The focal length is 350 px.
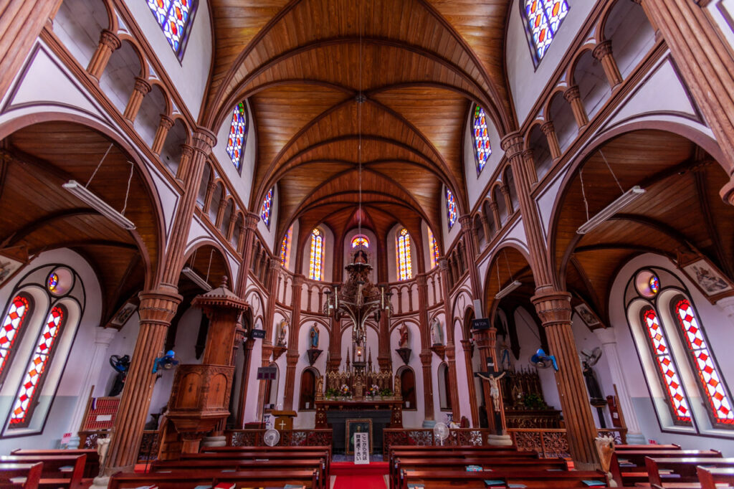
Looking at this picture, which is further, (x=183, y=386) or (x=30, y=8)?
(x=183, y=386)

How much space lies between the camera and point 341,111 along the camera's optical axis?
49.7ft

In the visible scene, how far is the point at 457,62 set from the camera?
460 inches

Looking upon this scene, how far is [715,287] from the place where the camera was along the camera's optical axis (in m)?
8.96

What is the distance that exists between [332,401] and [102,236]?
375 inches

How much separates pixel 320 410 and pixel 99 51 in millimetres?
12482

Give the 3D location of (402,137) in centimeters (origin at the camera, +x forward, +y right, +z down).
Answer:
(1622, 166, -502)

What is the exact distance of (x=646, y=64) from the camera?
5328 millimetres

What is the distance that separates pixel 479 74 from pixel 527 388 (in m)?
14.0

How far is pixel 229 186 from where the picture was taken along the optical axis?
12.3 meters

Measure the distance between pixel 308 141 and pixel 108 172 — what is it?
9677 mm

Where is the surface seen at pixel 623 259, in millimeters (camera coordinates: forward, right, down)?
(12062, 8920, 511)

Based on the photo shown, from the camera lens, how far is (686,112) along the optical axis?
458 centimetres

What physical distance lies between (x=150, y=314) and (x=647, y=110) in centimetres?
1000

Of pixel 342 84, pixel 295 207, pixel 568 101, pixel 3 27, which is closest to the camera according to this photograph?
pixel 3 27

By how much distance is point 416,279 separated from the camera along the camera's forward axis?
21156 millimetres

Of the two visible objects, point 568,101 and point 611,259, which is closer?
point 568,101

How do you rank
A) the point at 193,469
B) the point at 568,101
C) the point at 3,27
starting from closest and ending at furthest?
the point at 3,27
the point at 193,469
the point at 568,101

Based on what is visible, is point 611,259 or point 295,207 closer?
point 611,259

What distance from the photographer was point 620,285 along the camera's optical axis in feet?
40.9

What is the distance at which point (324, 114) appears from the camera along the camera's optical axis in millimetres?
14750

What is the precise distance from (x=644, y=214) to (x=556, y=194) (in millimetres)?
3075

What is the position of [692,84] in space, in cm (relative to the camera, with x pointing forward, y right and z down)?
(396, 372, -183)
